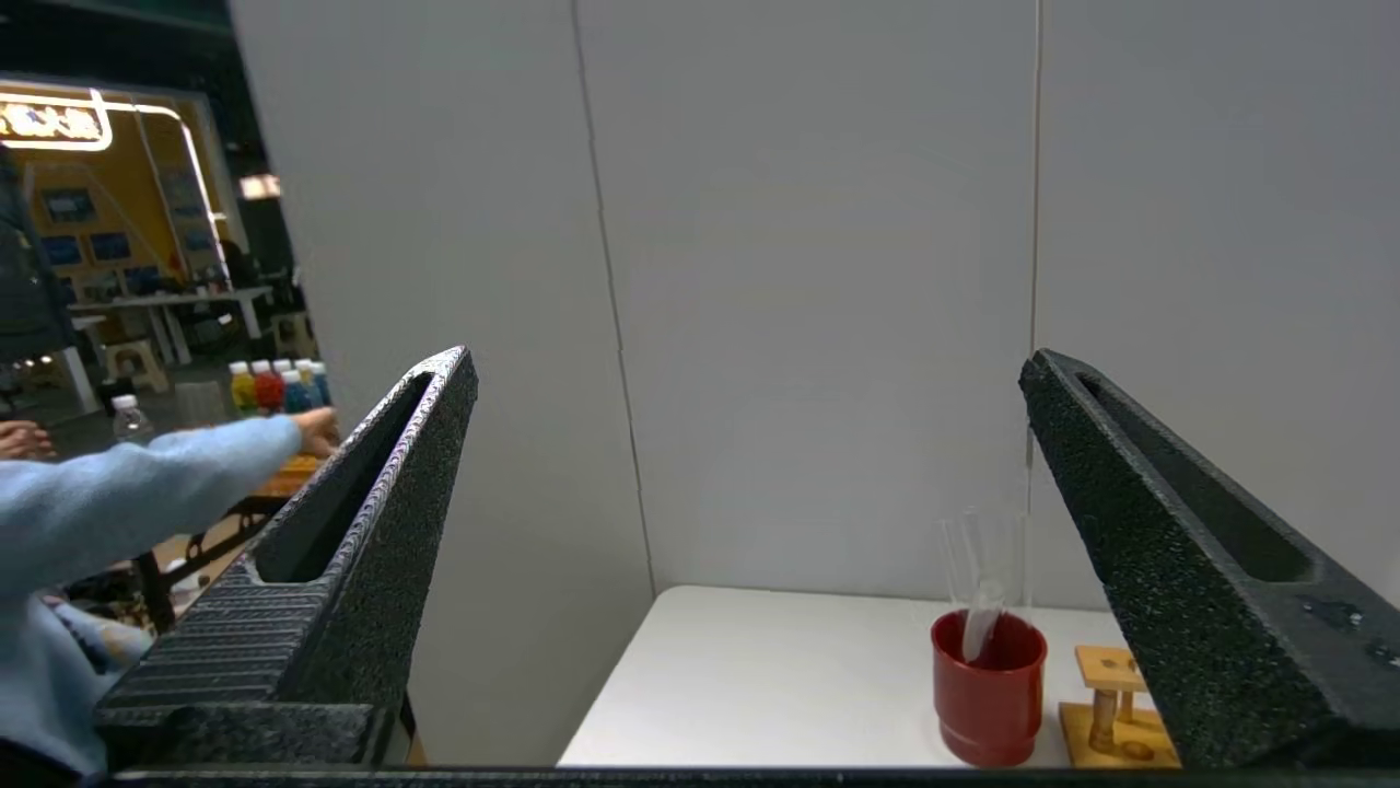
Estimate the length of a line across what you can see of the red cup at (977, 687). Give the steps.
True span ≈ 7.4 cm
Opposite edges: (934, 685), (1041, 692)
Span in pixels = √((1041 − 934)² + (692 − 685)²) = 107 px
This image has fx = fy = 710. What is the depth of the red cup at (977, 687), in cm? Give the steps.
Distance = focal length × true span / span in pixels = 710 × 7.4 / 107 = 49.1 cm
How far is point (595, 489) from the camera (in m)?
0.82
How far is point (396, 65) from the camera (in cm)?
71.6
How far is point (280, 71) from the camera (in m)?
0.76
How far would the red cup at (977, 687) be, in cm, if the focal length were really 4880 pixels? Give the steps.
Distance = focal length × true span / span in pixels = 4880 × 7.4 / 107 = 337.5 cm
